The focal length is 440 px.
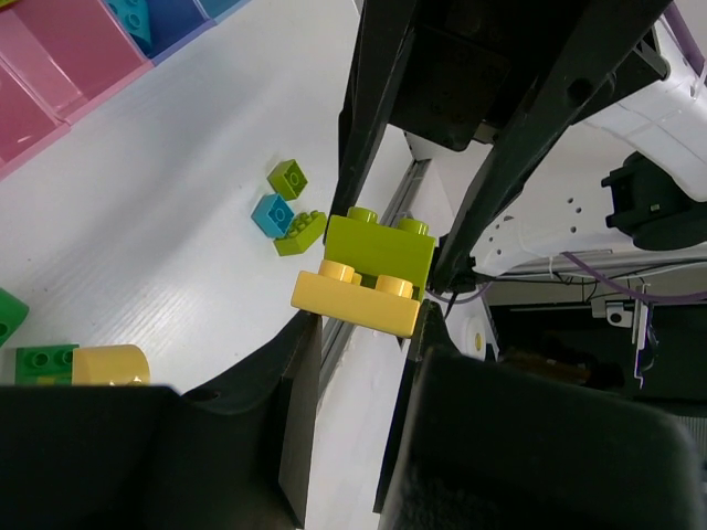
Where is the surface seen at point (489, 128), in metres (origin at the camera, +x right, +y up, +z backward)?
(0.061, 0.063, -0.193)

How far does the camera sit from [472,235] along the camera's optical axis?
0.158 meters

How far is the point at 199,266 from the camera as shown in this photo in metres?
0.373

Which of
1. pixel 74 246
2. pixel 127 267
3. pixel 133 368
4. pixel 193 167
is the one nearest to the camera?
pixel 133 368

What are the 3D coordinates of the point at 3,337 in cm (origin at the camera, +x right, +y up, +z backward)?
(-19.0, -3.7, -23.3)

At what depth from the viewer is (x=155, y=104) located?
351mm

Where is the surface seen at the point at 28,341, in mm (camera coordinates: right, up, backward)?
(-197, -44, -260)

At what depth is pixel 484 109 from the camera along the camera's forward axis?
181 millimetres

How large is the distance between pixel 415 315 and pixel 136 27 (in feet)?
0.995

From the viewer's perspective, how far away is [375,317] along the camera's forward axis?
107 mm

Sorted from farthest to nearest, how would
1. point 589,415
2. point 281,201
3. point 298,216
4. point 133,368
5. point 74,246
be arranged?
1. point 298,216
2. point 281,201
3. point 74,246
4. point 133,368
5. point 589,415

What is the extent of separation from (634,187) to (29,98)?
19.25 inches

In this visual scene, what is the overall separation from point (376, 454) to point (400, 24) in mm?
558

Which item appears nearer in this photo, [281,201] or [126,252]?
[126,252]

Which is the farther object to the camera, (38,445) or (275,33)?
(275,33)

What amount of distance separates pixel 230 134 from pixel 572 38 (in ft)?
1.143

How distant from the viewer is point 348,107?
0.660 feet

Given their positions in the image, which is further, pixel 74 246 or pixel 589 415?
pixel 74 246

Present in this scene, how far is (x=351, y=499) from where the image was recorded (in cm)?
52.9

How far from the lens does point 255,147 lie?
0.449m

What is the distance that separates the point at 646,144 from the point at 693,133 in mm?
27

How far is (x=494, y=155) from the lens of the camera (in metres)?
0.157

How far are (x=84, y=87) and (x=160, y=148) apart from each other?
0.069 metres
